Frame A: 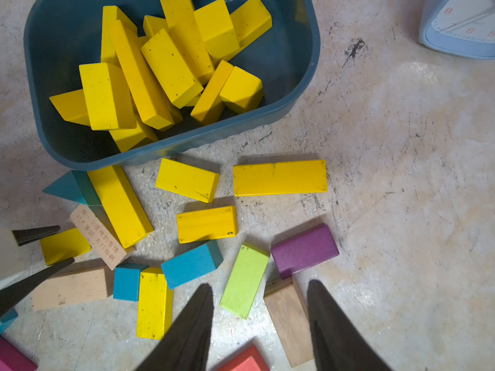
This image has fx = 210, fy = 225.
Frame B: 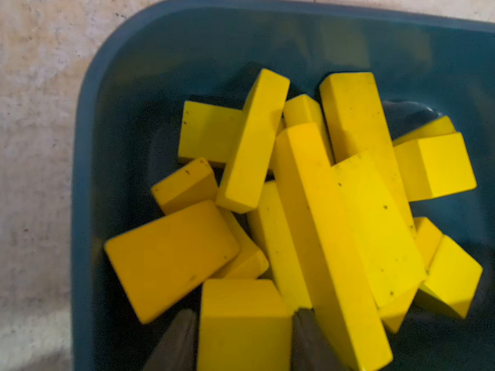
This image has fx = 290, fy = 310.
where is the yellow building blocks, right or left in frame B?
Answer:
right
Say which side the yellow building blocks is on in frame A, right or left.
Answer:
left
